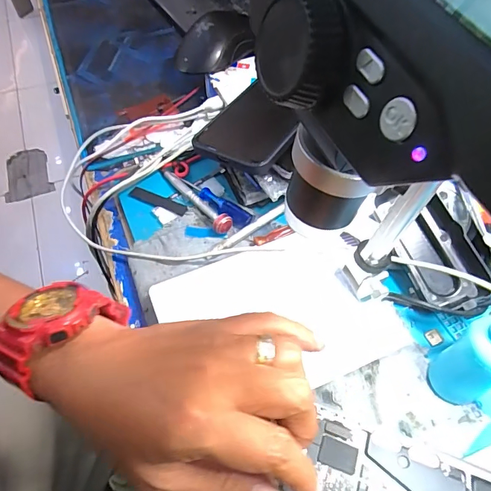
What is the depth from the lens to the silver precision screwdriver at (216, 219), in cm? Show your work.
Edges: (163, 169), (227, 232)
Real span across the view ≈ 8.3 cm
Span in the image = √((227 - 163)² + (232 - 169)²) = 90 px
Focal length ≈ 390 px
Depth = focal length × real span / span in the image = 390 × 8.3 / 90 = 36.0 cm
